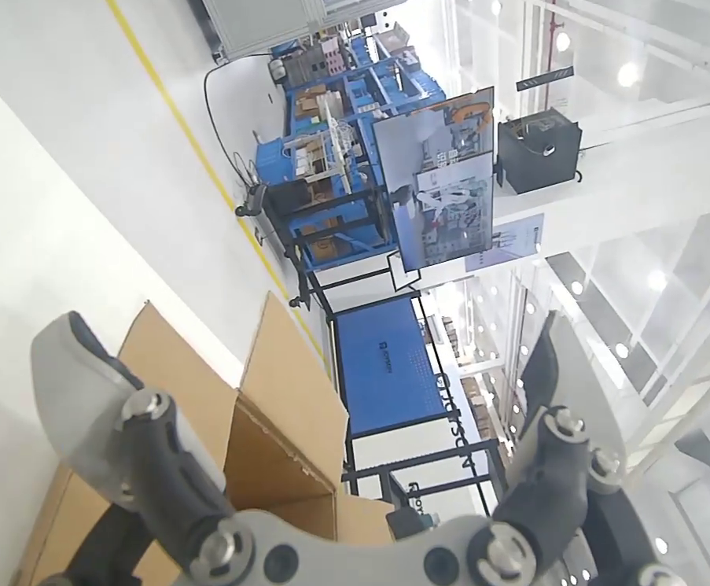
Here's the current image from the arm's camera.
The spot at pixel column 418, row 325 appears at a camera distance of 4.03 metres.
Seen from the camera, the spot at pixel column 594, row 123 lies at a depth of 3.74 metres.
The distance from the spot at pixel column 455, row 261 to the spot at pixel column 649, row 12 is 3.38 metres.
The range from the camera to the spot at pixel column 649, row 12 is 3.71 metres.
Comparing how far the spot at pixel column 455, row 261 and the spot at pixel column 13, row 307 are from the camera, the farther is the spot at pixel column 455, row 261.
